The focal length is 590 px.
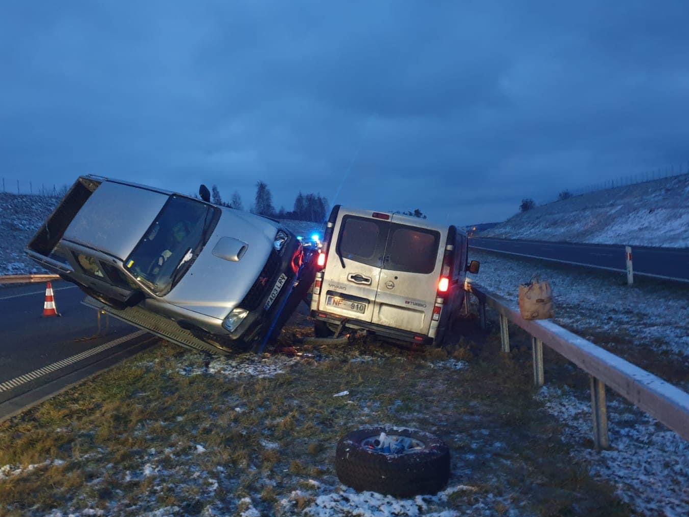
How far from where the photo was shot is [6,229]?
37.6 metres

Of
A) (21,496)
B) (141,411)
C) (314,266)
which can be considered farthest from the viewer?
(314,266)

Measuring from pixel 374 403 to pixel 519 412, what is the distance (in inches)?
59.3

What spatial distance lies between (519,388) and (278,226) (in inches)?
163

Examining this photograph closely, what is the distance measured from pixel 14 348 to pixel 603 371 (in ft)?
27.1

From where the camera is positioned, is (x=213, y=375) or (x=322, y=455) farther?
(x=213, y=375)

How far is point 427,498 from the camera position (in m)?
4.12

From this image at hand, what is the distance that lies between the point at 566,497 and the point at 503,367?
164 inches

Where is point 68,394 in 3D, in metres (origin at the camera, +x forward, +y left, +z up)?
(6.40, 3.00, -1.47)

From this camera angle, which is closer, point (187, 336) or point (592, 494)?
point (592, 494)

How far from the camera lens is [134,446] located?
16.1 feet

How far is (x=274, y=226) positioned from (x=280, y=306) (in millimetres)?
1196

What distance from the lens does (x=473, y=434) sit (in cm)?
548

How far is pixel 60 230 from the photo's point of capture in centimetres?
853

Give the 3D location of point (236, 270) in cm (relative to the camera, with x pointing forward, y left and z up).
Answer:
(761, 140, -16)

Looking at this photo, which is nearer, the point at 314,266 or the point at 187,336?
the point at 187,336

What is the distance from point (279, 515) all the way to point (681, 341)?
27.2ft

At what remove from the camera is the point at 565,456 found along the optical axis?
4.90 meters

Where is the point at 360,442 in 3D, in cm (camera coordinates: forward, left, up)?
(468, -13, -145)

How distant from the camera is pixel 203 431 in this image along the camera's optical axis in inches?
209

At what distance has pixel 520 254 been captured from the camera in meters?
33.8

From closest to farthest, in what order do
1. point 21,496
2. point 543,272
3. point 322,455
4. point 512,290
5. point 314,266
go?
point 21,496
point 322,455
point 314,266
point 512,290
point 543,272

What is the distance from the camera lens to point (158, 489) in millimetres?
4120
